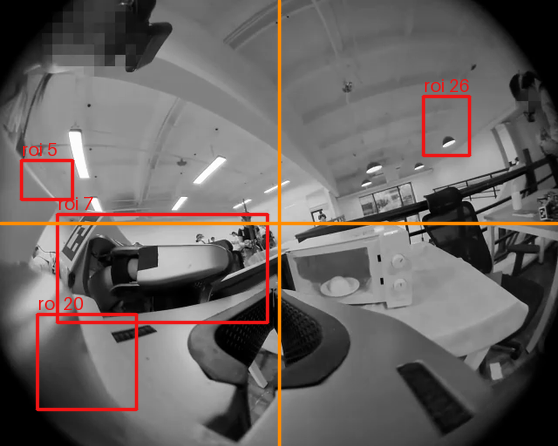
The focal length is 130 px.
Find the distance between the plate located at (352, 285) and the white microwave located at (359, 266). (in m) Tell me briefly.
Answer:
Close to 0.15 m.
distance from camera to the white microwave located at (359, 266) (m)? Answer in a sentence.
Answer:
That's 0.57 m.
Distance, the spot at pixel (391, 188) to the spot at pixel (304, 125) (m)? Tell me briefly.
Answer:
Estimated: 4.95 m.
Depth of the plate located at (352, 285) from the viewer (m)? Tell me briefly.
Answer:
Maybe 0.46 m.
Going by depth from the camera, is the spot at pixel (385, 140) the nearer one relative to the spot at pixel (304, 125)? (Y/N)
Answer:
N
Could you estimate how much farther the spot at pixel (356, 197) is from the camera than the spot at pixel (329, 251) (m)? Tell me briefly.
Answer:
Estimated 5.36 m.
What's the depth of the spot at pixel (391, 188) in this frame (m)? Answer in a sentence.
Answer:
That's 4.81 m.
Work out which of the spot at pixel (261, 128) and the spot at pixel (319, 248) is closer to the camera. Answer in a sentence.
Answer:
The spot at pixel (319, 248) is in front.
